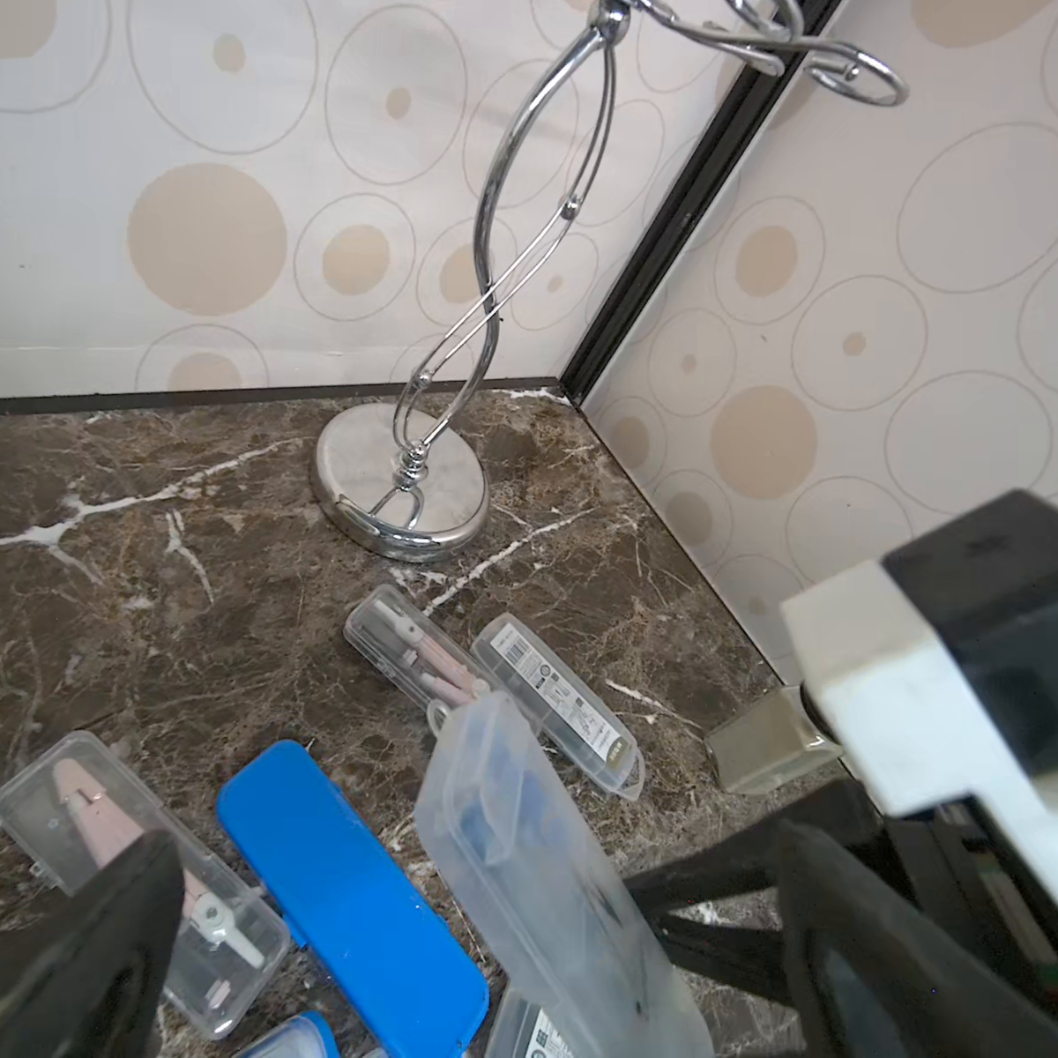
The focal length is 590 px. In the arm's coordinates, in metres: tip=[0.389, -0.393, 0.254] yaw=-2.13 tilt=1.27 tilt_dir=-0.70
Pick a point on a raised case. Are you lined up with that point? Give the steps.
Raised case: at (551, 880)
Going straight down, the gripper lands at: (247, 1035)
Offset right in the picture ≈ 0.032 m
Offset up in the picture ≈ 0.008 m
Picture right, in the arm's axes = (cos(yaw), sin(yaw)) = (cos(-2.13), sin(-2.13)) = (-0.531, -0.848)
Picture up, in the arm's axes = (-sin(yaw), cos(yaw)) = (0.848, -0.531)
Move = offset right × picture right + offset up × picture up = 0.032 × (-0.531, -0.848) + 0.008 × (0.848, -0.531) = (-0.010, -0.031) m
New position = tip + move = (0.389, -0.393) + (-0.010, -0.031) = (0.379, -0.424) m
Distance to move = √((-0.010)² + (-0.031)²) = 0.033 m
Lined up (within 0.02 m)? 0.033 ≥ 0.02, so no
